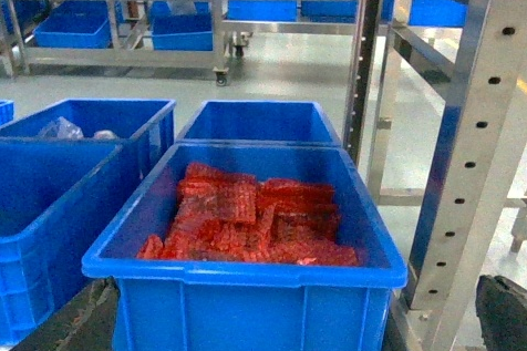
### State the distance between the gripper fingertips and the blue bin at (x=196, y=318). Tell me briefly.
Measured at the fingertips, my distance to the blue bin at (x=196, y=318) is 16.7 inches.

